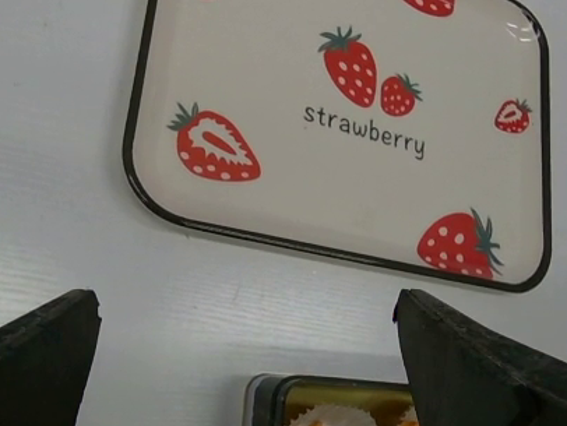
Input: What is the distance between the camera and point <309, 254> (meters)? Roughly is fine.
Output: 0.38 m
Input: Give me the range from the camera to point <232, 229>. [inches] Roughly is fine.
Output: 14 in
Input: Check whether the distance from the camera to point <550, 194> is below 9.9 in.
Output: No
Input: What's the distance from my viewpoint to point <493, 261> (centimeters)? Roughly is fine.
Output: 45 cm
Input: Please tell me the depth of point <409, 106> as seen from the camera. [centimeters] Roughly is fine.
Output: 44 cm
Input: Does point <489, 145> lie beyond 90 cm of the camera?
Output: No
